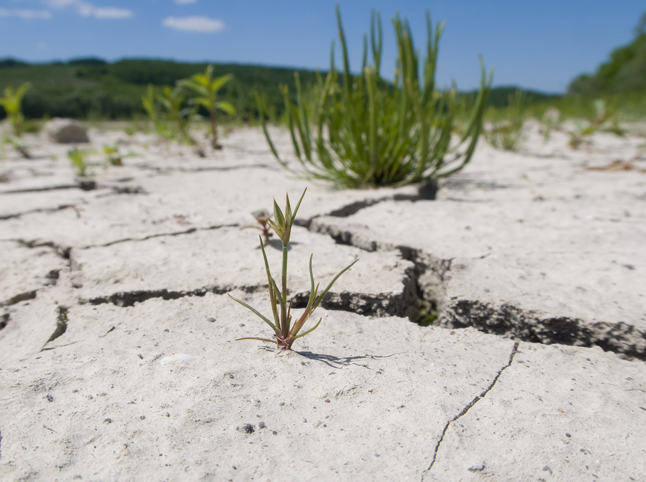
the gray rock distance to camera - 84.0cm
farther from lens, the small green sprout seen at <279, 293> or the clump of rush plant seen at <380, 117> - the clump of rush plant
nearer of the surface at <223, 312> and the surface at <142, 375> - the surface at <142, 375>
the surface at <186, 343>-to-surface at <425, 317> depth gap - 5.6cm
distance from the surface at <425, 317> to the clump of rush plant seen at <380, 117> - 21.9cm
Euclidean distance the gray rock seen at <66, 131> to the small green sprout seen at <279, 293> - 76.2cm
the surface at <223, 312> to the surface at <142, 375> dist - 5.3cm
